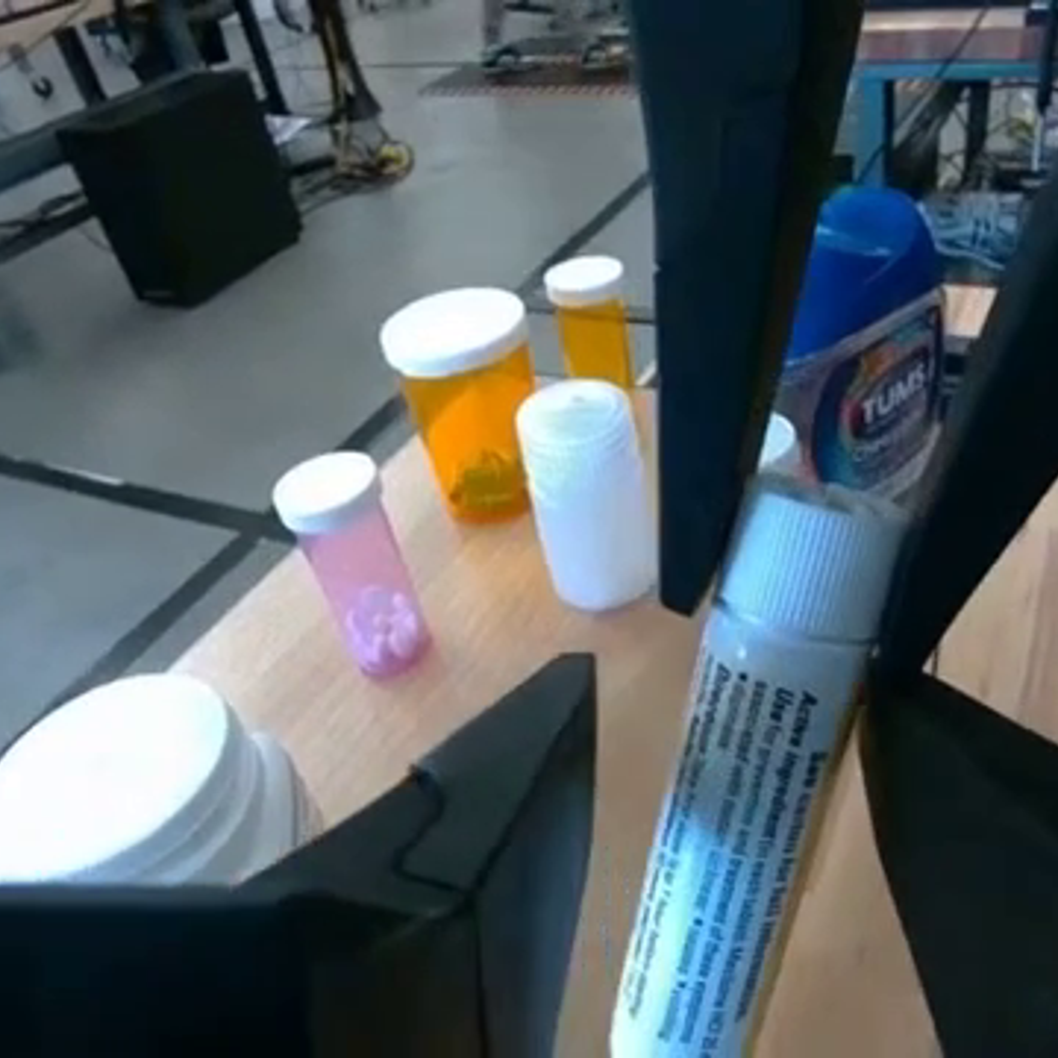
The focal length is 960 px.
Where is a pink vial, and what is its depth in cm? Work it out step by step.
Pixel: (351, 559)
Endpoints: (316, 455), (388, 673)
Size in the image = sqrt((388 - 316)**2 + (673 - 455)**2) = 230 px
Real size ~ 6.5 cm
Distance from the camera = focal length * real size / size in the image = 960 * 6.5 / 230 = 27.1 cm
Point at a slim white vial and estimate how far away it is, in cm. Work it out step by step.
Pixel: (739, 768)
Endpoints: (682, 745), (831, 782)
Size in the image = sqrt((831 - 682)**2 + (782 - 745)**2) = 154 px
Real size ~ 1.7 cm
Distance from the camera = focal length * real size / size in the image = 960 * 1.7 / 154 = 10.6 cm
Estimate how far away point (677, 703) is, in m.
0.251
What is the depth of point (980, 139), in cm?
213.3
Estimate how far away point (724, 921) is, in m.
0.106
